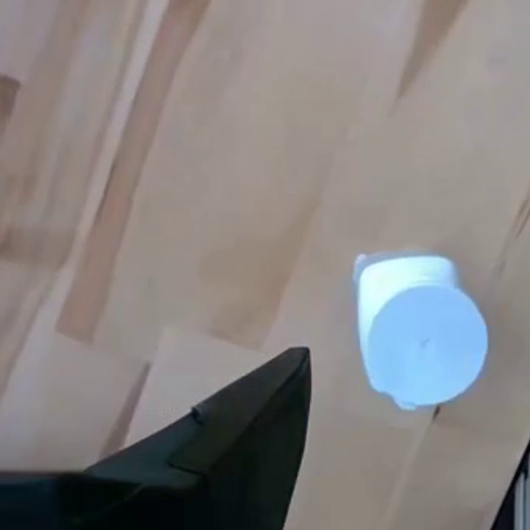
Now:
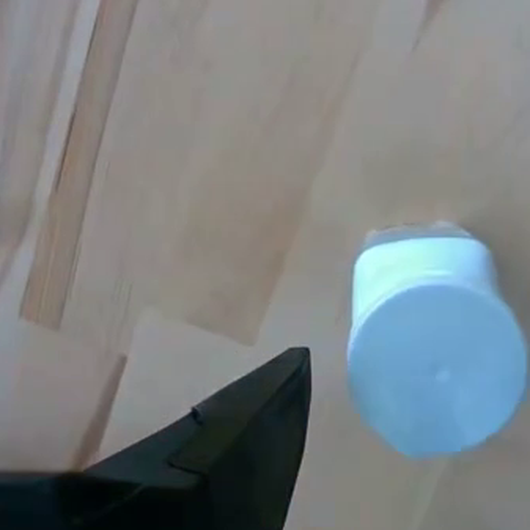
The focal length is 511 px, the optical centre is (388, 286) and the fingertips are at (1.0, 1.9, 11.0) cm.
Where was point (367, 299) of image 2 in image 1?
[373, 300]
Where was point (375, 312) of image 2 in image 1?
[381, 309]
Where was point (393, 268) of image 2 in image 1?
[390, 277]
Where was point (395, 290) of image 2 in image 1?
[396, 291]
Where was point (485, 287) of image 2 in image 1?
[458, 288]
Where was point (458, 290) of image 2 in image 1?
[442, 290]
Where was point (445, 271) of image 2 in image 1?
[431, 278]
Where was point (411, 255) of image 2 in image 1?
[404, 269]
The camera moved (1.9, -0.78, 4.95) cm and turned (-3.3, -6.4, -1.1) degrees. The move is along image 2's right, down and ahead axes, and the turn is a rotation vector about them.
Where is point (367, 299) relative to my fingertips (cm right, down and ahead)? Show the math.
Match in image 1: (373, 300)
Lens distortion: small
Corrected for the turn = (373, 300) rotated by (3.3, 6.4, 1.1) degrees = (430, 271)
Parallax in x = 430 − 367 = 63 px
Pixels from centre = 430 − 388 = 42 px
Depth = (focal length × move right − pixels from centre × move ahead) ÷ parallax = (511 × 1.9 − 42 × 4.95) ÷ 63 = (970.9 − 207.9) ÷ 63 = 763 ÷ 63 = 12.1 cm
Right of the camera = (x − centre x) × depth ÷ focal length = (367 − 388) × 12.1 ÷ 511 = -0.5 cm
Down from the camera = (y − centre y) × depth ÷ focal length = (299 − 286) × 12.1 ÷ 511 = 0.3 cm
From the fingertips = (right, down, depth) − fingertips = (-0.5, 0.3, 12.1) − (1.0, 1.9, 11.0) = (-1.5, -1.6, 1.1) cm
Between the fingers? no
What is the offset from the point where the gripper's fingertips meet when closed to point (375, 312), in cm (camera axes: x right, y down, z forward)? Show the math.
Match in image 1: (381, 309)
Lens distortion: small
Corrected for the turn = (381, 309) rotated by (3.3, 6.4, 1.1) degrees = (438, 280)
Parallax in x = 438 − 375 = 63 px
Pixels from centre = 438 − 388 = 50 px
Depth = (focal length × move right − pixels from centre × move ahead) ÷ parallax = (511 × 1.9 − 50 × 4.95) ÷ 63 = (970.9 − 247.5) ÷ 63 = 723.4 ÷ 63 = 11.5 cm
Right of the camera = (x − centre x) × depth ÷ focal length = (375 − 388) × 11.5 ÷ 511 = -0.3 cm
Down from the camera = (y − centre y) × depth ÷ focal length = (312 − 286) × 11.5 ÷ 511 = 0.6 cm
From the fingertips = (right, down, depth) − fingertips = (-0.3, 0.6, 11.5) − (1.0, 1.9, 11.0) = (-1.3, -1.3, 0.5) cm
Between the fingers? maybe
